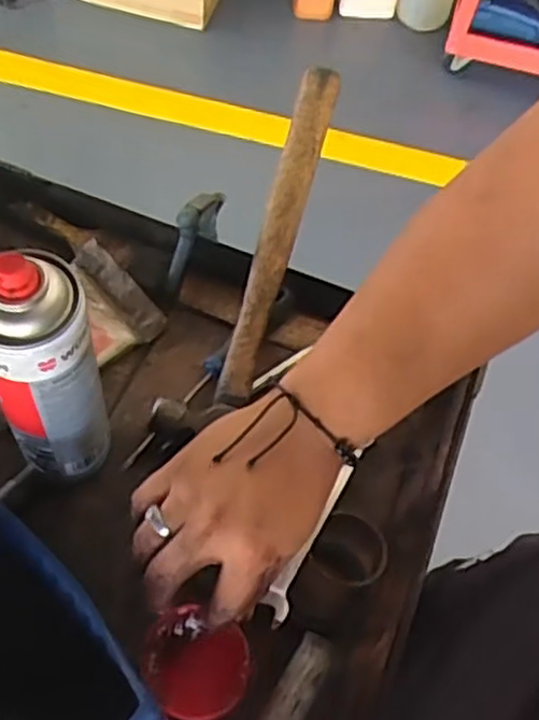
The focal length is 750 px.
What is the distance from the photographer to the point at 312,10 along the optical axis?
207.3 centimetres

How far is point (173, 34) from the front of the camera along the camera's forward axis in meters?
2.058

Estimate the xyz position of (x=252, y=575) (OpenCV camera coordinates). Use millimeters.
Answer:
(-10, 119, 412)

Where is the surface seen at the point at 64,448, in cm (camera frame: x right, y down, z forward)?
(-13.7, 5.9, 48.9)

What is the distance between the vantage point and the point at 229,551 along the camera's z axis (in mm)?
408

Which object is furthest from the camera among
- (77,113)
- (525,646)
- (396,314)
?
(77,113)

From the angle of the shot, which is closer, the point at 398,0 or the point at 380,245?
the point at 380,245

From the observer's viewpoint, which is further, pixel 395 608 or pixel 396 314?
pixel 395 608

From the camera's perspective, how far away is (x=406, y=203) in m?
1.822

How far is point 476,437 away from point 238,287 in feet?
0.755

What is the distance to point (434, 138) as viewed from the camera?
6.670 ft

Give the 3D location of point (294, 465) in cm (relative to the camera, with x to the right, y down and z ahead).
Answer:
(1.4, 6.0, 42.3)

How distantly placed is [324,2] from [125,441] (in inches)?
71.91

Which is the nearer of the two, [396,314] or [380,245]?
[396,314]

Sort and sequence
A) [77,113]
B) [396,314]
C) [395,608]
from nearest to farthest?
1. [396,314]
2. [395,608]
3. [77,113]

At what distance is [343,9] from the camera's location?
205.6 cm

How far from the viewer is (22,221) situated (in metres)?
0.644

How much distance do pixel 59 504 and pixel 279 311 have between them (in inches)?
8.94

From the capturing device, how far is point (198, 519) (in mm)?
414

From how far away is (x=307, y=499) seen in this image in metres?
0.421

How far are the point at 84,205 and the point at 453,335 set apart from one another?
1.183 ft

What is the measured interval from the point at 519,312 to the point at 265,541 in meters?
0.185

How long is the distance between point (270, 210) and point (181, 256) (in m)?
0.081
